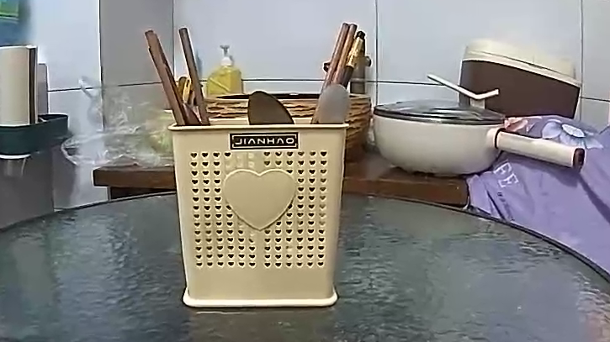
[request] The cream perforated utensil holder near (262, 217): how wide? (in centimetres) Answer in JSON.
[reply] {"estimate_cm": 13.2}
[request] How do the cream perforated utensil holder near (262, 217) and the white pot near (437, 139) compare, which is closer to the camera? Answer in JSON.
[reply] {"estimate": "cream perforated utensil holder"}
